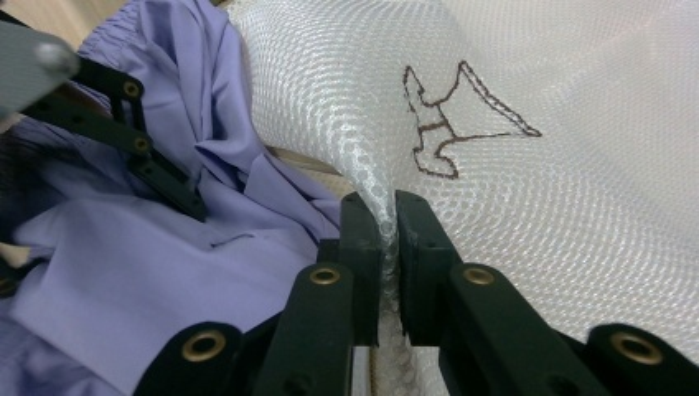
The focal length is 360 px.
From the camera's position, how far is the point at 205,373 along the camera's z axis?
0.170ft

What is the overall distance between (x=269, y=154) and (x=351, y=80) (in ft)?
0.23

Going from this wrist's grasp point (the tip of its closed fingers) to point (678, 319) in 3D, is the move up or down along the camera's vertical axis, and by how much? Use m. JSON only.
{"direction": "down", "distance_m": 0.051}

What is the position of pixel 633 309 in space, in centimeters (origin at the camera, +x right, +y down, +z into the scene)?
(13.5, 5.3, 16.9)

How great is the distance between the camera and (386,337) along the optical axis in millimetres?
92

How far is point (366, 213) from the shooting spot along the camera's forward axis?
9.4cm

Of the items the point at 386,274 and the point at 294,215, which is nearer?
the point at 386,274

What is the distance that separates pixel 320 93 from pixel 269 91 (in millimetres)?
38

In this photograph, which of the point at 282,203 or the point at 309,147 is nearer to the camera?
the point at 309,147

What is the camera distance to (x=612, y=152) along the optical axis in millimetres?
226

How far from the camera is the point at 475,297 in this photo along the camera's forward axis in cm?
6.4

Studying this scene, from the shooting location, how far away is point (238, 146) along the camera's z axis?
0.17 meters

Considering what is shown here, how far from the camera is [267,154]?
17.6 centimetres

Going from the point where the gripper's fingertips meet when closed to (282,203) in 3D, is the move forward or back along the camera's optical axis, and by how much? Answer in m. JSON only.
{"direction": "forward", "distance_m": 0.070}

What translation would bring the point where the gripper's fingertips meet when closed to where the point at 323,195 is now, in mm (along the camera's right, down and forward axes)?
(-22, -8, 71)

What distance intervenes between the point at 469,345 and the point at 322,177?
0.13m

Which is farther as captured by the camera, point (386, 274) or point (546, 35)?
point (546, 35)

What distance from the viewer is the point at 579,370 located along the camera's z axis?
0.05 m

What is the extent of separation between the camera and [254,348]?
0.204ft

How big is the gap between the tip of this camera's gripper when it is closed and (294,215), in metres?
0.08

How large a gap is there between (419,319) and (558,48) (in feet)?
0.85

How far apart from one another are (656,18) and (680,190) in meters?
0.14

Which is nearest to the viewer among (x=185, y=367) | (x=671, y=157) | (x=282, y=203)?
(x=185, y=367)

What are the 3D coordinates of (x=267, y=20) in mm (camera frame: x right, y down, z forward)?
(-37, -82, 165)

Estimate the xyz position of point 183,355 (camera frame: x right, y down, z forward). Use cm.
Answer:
(-2.5, 2.4, 5.5)

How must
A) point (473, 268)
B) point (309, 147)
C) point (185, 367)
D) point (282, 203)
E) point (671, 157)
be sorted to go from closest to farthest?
point (185, 367) → point (473, 268) → point (309, 147) → point (282, 203) → point (671, 157)
